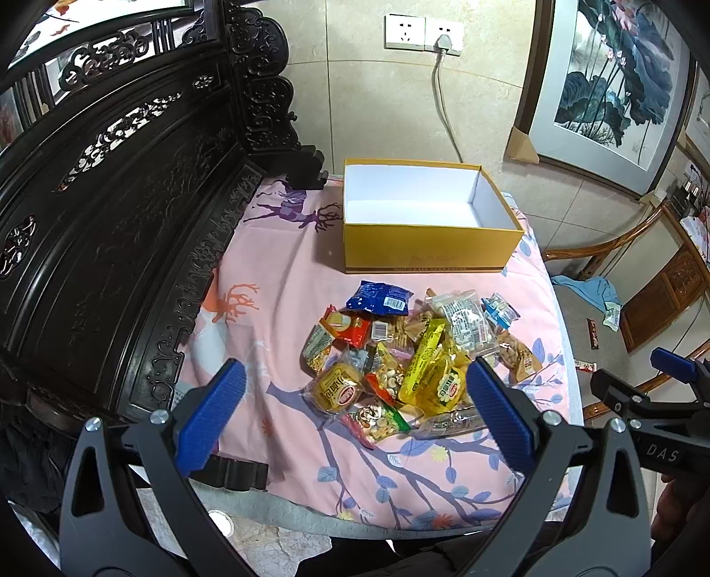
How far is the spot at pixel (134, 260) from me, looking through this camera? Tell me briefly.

The range from the camera to the spot at pixel (134, 260) is 29.3 cm.

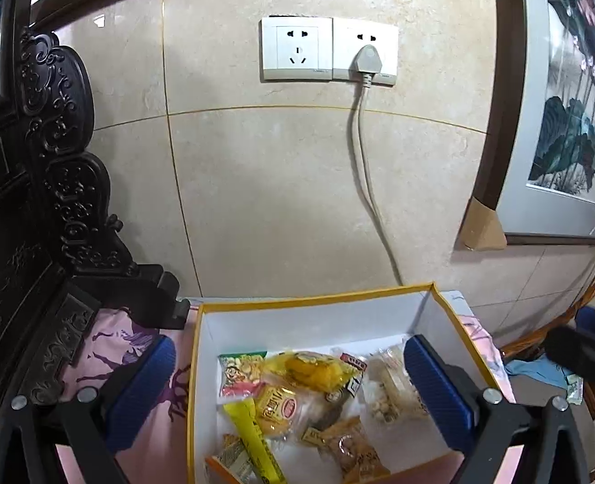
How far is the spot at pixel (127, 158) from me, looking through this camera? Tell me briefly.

The range from the camera to the spot at pixel (127, 158) is 34.7 cm.

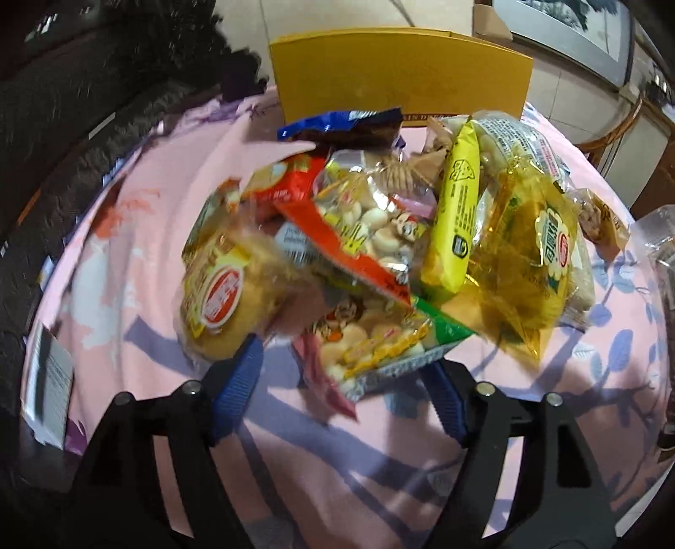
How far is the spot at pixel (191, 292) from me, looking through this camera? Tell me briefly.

The range from the camera to the spot at pixel (191, 292) is 12.3 cm.

